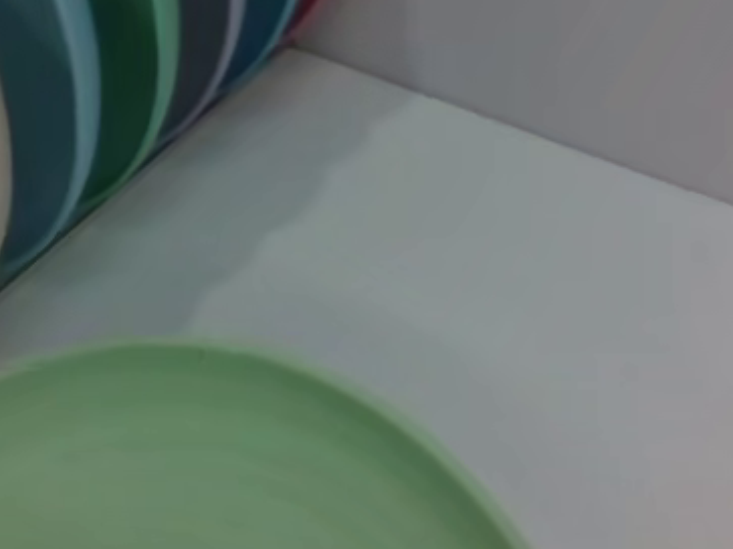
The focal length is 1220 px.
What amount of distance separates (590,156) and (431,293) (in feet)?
0.317

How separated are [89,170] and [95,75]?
0.035 m

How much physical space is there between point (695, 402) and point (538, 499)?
0.202ft

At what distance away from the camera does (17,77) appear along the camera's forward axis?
0.332 metres

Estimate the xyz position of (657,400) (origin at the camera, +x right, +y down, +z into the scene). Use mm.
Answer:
(87, 38, 375)

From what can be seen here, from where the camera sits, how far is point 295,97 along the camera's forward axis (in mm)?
497

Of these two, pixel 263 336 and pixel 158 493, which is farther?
pixel 263 336

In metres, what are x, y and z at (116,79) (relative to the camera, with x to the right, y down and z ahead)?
(-0.075, -0.058, 0.361)

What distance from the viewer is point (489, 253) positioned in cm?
42.5

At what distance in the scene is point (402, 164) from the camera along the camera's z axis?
0.464 metres

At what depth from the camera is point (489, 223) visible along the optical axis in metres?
0.436

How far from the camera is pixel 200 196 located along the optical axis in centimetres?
45.2

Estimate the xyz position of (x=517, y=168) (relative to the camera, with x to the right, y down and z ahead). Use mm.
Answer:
(57, -40, 460)

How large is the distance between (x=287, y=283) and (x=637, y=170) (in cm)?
13.9

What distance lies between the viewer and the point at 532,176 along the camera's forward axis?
455 mm

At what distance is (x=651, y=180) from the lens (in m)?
0.452

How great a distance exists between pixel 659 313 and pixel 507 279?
0.050 meters

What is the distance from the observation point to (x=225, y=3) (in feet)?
1.251

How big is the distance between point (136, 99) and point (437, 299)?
11.9cm

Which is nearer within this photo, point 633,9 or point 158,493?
point 158,493

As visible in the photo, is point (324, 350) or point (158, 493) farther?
point (324, 350)
